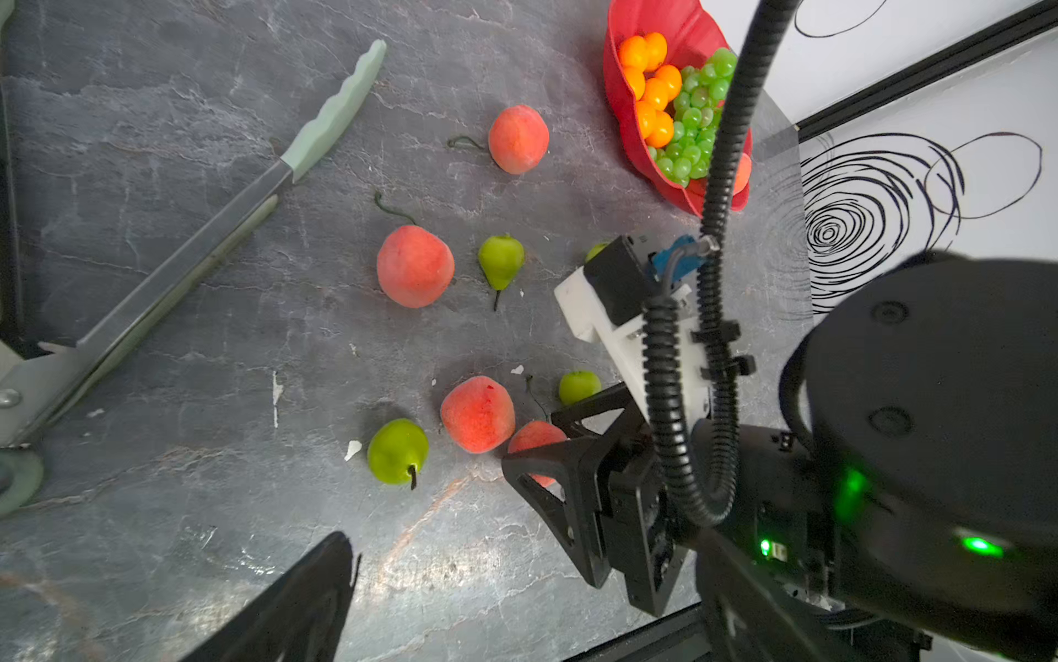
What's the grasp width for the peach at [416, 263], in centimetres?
3.9
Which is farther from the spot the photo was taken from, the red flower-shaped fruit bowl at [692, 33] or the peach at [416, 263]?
red flower-shaped fruit bowl
